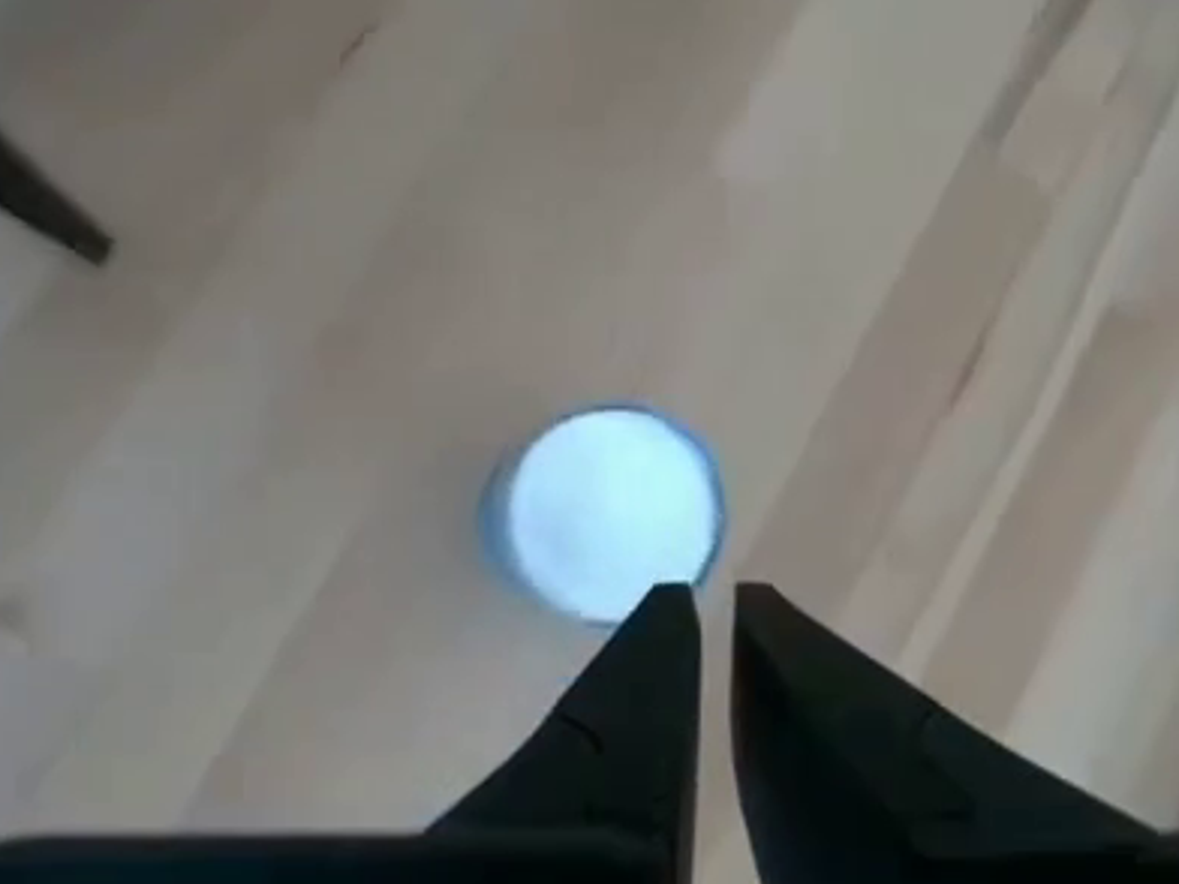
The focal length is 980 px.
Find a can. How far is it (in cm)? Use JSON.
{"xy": [606, 509], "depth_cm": 28.9}
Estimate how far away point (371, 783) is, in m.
0.365
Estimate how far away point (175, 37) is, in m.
0.367
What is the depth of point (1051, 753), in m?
0.421
